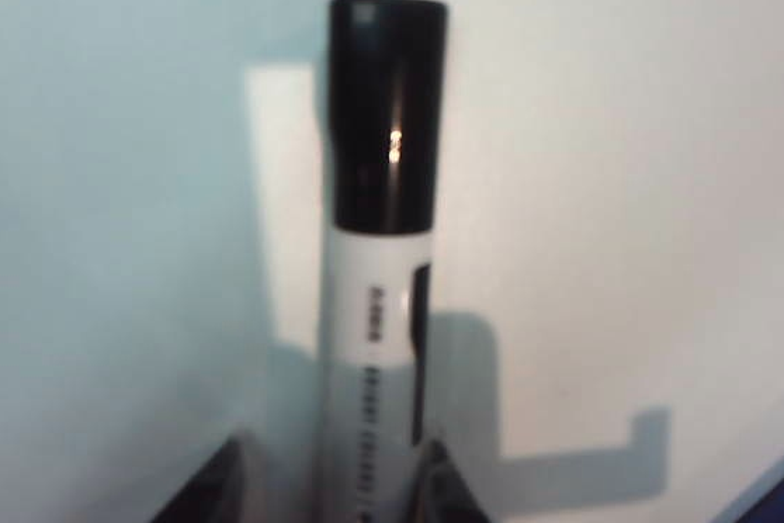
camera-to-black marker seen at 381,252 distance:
0.07 m
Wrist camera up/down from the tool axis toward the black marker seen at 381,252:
up
